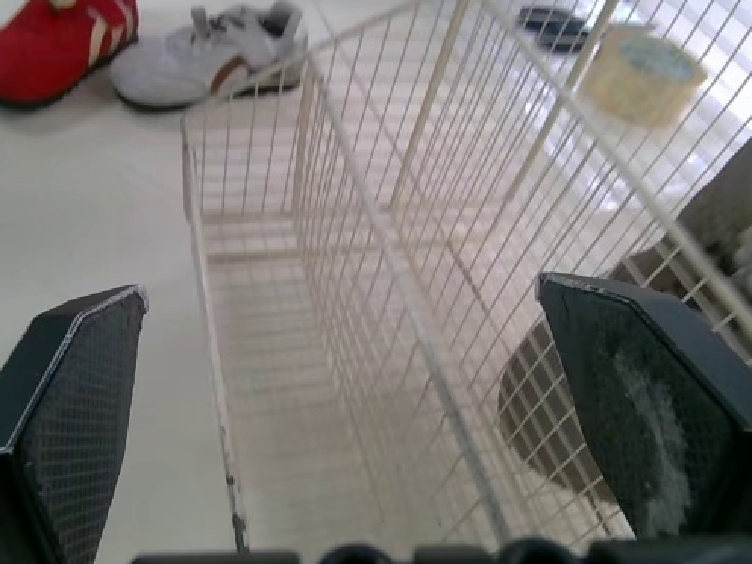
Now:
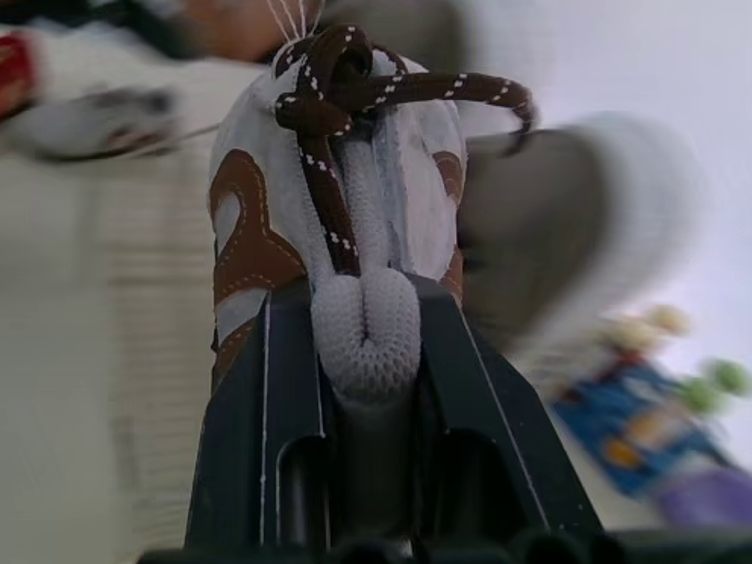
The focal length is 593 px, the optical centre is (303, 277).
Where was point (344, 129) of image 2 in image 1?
moved
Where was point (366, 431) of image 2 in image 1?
moved
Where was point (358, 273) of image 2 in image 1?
moved
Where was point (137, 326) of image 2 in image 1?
[269, 318]
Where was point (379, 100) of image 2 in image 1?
moved
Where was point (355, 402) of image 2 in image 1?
moved
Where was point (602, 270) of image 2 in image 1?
out of view
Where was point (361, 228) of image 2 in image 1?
moved
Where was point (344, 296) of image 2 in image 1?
moved
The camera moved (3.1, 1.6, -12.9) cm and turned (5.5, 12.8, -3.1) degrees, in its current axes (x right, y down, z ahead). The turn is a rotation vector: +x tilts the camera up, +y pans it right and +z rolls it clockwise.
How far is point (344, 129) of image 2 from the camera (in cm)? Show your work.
In image 1: it moved, so can't triangulate
Depth ≈ 9.1 cm
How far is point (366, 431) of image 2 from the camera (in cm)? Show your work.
In image 1: it moved, so can't triangulate
Depth ≈ 6.9 cm
